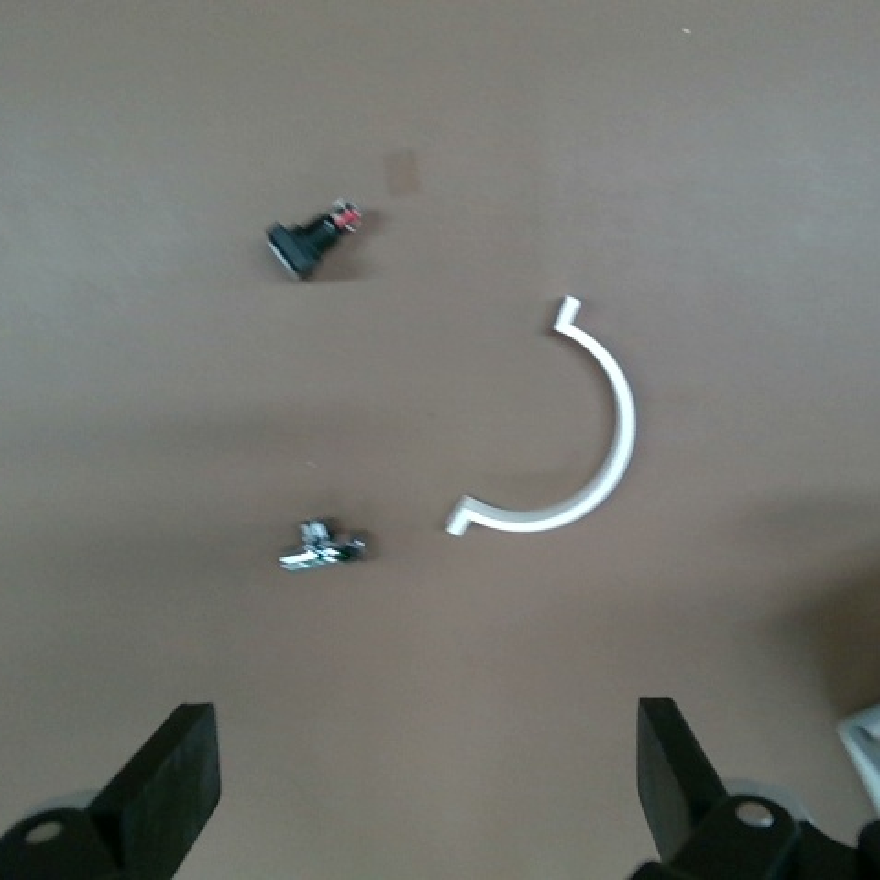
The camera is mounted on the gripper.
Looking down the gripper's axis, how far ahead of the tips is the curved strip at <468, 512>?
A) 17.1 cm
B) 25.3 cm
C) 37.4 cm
C
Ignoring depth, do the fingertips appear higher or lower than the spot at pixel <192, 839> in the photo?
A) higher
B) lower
A
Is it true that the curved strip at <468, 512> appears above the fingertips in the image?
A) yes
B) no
A
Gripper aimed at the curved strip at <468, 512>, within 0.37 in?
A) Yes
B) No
B
